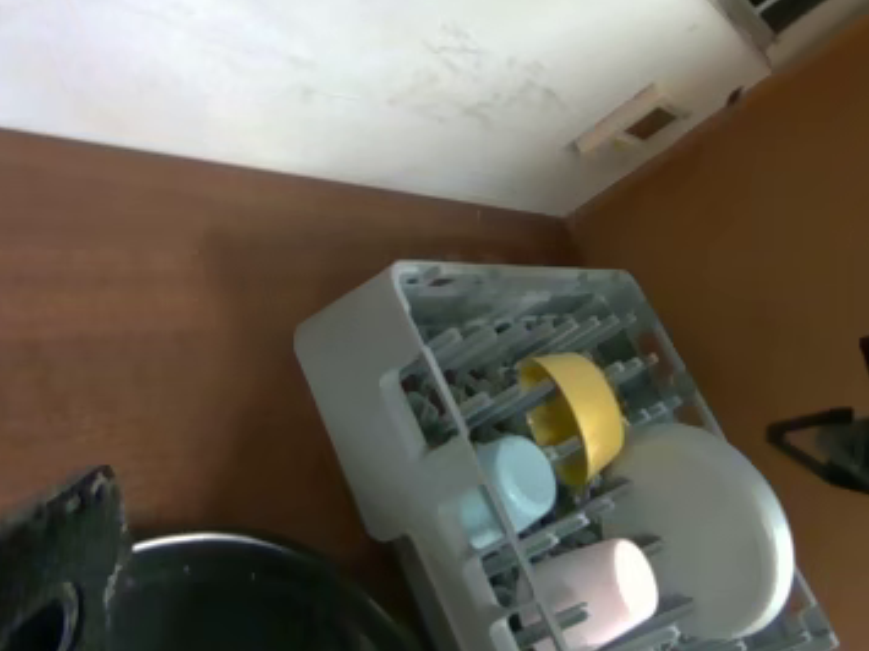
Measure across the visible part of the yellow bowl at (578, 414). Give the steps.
Real span: about 10.5 cm
Edges: (550, 355), (597, 473)
Span in the image = sqrt((597 - 550)^2 + (473 - 355)^2) = 127 px
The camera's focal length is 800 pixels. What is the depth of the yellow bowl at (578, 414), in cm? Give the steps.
Depth = focal length * real span / span in the image = 800 * 10.5 / 127 = 66.1 cm
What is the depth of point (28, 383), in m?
0.42
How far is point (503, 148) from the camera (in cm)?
87.7
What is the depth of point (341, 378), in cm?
57.0
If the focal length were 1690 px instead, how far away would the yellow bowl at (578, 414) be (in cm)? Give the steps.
Depth = focal length * real span / span in the image = 1690 * 10.5 / 127 = 139.7 cm
